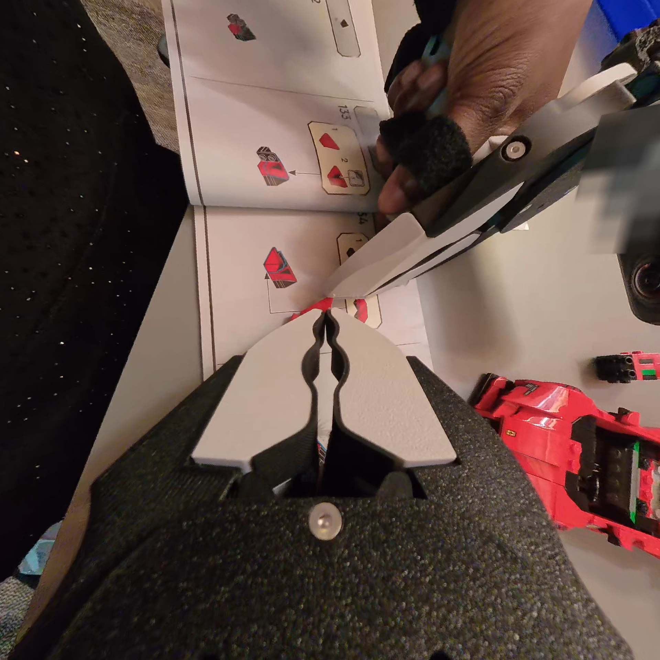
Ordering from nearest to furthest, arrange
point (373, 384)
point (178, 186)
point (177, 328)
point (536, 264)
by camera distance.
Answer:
point (373, 384) → point (177, 328) → point (178, 186) → point (536, 264)

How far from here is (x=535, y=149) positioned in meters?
0.092

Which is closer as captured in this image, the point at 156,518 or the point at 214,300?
the point at 156,518

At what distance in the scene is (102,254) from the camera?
0.138 metres

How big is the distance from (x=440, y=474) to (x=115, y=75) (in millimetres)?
247

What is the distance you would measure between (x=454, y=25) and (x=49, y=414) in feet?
0.797

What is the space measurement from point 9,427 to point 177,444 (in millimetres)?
115

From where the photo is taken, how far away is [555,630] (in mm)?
39

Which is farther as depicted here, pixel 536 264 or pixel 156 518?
pixel 536 264

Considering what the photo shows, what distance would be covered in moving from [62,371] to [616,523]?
0.280 metres

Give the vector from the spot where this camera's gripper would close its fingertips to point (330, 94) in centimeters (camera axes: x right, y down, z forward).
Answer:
(0.2, -14.5, 3.7)

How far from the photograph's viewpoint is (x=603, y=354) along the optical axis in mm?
192

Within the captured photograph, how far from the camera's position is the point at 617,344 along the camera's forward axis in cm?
19.6

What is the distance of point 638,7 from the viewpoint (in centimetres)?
23.6

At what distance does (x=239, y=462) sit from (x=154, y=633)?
0.091ft

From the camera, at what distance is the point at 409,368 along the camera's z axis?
0.299 feet

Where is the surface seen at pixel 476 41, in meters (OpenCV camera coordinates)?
(0.054, -0.107, 0.103)

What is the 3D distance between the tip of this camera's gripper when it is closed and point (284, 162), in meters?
0.092

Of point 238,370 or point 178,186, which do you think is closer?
point 238,370

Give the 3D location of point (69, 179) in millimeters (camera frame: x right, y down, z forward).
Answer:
(-124, -71, 132)

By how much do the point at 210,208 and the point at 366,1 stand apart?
207 millimetres

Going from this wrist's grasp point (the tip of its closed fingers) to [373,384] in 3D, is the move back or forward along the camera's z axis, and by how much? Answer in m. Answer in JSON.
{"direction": "back", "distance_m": 0.059}

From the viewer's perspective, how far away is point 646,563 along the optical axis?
0.554ft

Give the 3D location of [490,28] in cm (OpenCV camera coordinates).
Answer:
(5.8, -10.8, 9.9)

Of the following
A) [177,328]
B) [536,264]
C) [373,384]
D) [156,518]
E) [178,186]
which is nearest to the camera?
[156,518]

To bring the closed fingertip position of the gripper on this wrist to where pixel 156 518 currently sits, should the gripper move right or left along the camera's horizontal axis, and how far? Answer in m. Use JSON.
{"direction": "left", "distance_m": 0.032}

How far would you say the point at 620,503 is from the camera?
0.504ft
